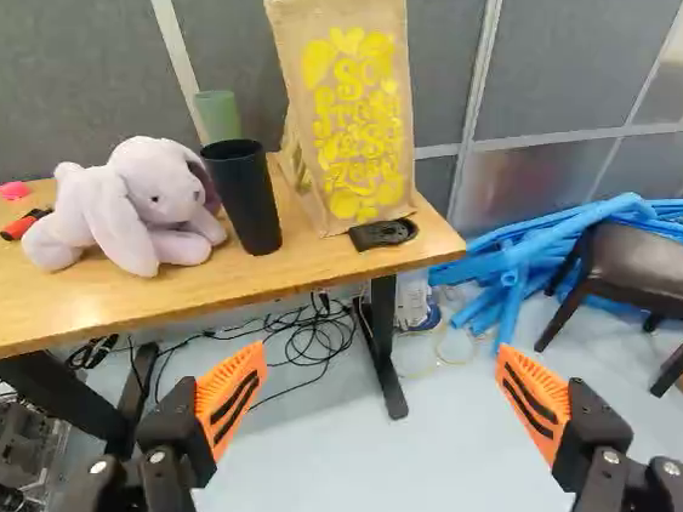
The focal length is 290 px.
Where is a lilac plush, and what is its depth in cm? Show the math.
Location: (137, 209)
Edge pixels: (104, 164), (133, 273)
Apparent span = sqrt((133 - 104)**2 + (273 - 164)**2) = 113 px
Real span ~ 15.5 cm
Distance from the camera = focal length * real span / apparent span = 290 * 15.5 / 113 = 39.8 cm
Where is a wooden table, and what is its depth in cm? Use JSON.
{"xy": [90, 317], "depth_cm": 41.3}
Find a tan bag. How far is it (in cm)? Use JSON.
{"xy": [353, 126], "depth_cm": 47.5}
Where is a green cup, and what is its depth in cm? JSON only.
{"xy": [218, 117], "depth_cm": 67.1}
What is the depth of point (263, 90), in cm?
80.6
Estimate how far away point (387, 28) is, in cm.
43.7
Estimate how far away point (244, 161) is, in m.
0.406
